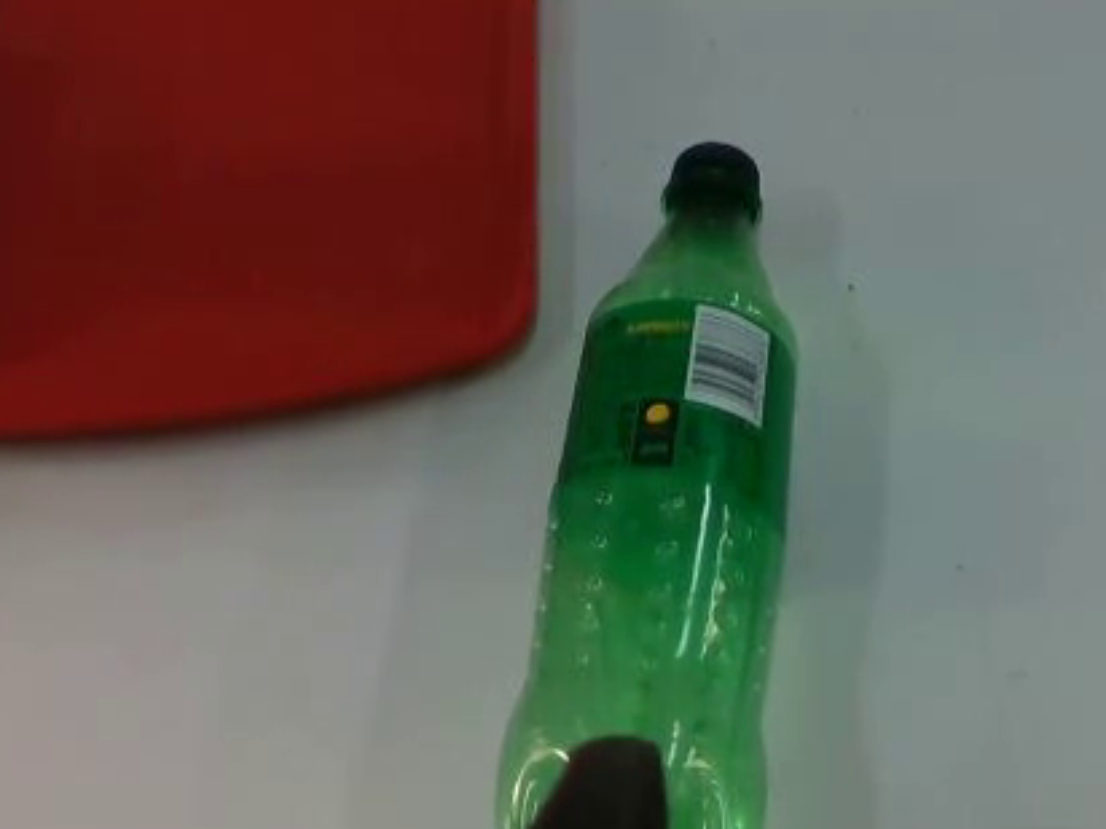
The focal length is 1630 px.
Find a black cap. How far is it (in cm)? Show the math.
Position in the image: (715, 173)
Edge pixels: (671, 174), (757, 184)
Apparent span = √((757 − 671)² + (184 − 174)²) = 87 px
Physical span ≈ 2.7 cm
Distance = focal length × physical span / apparent span = 1630 × 2.7 / 87 = 50.6 cm
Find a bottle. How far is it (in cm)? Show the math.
Position in the image: (672, 486)
Edge pixels: (549, 522), (782, 540)
Apparent span = √((782 − 549)² + (540 − 522)²) = 234 px
Physical span ≈ 6.0 cm
Distance = focal length × physical span / apparent span = 1630 × 6.0 / 234 = 41.8 cm
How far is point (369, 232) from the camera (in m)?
0.551
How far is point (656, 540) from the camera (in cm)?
39.9
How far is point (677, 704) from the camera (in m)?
0.376
